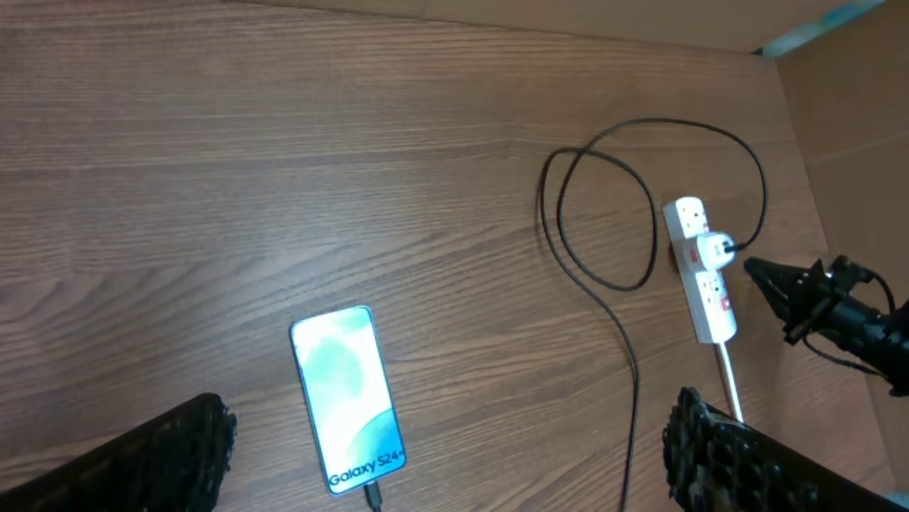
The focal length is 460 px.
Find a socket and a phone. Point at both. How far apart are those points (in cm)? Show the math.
Socket: at (683, 212), depth ≈ 64.8 cm
Phone: at (333, 339), depth ≈ 43.0 cm
Difference across the image ≈ 45.7 cm
Depth difference = 64.8 - 43.0 = 21.8 cm
Total distance = √(difference across the image² + depth difference²) = √(45.7² + 21.8²) = 50.6 cm
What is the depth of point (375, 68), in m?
0.509
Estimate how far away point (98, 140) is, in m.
0.384
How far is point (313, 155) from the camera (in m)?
0.461
